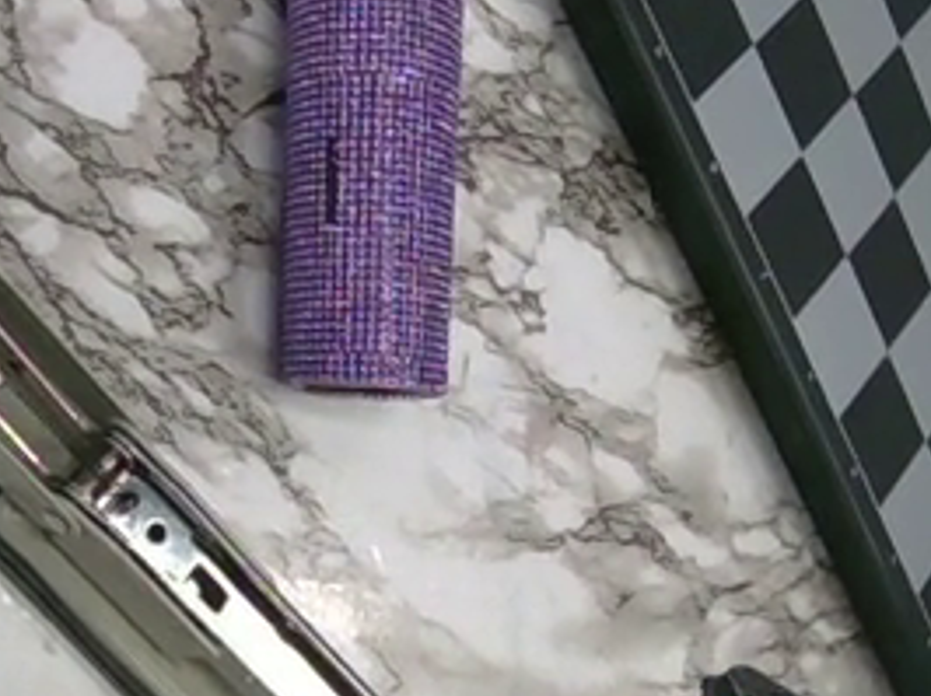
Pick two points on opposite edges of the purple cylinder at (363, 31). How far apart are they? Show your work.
Physical span ~ 3.7 cm
Endpoints: (289, 30), (460, 33)
Apparent span = sqrt((460 - 289)**2 + (33 - 30)**2) = 171 px
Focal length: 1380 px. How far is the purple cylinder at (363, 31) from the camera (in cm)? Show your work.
Distance from the camera = focal length * physical span / apparent span = 1380 * 3.7 / 171 = 29.9 cm
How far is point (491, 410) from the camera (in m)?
0.353
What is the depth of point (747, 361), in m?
0.409
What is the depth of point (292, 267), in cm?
29.5
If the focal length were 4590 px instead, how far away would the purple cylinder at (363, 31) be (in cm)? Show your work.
Distance from the camera = focal length * physical span / apparent span = 4590 * 3.7 / 171 = 99.3 cm
